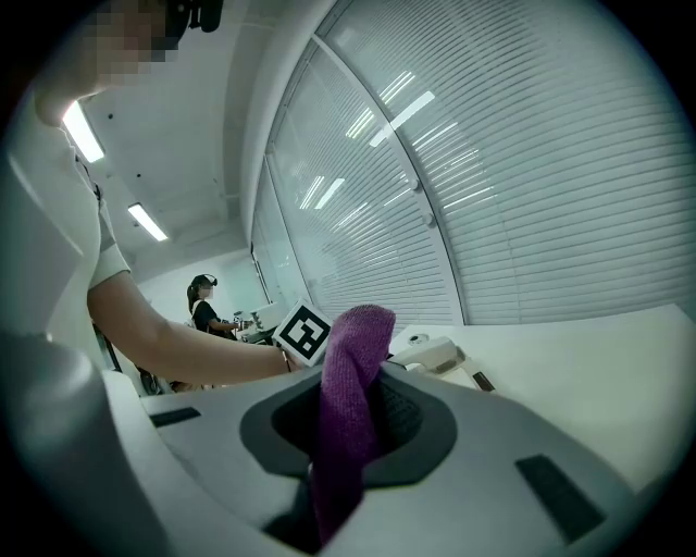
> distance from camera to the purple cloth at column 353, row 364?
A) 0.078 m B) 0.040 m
A)
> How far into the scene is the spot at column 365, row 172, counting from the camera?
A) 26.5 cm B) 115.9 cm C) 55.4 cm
C)
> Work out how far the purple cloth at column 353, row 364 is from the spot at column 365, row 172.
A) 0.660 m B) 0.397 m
A)
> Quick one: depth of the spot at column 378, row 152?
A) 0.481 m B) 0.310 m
A)
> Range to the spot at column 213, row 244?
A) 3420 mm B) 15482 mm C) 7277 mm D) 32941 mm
A)
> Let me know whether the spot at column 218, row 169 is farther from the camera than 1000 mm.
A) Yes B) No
A)
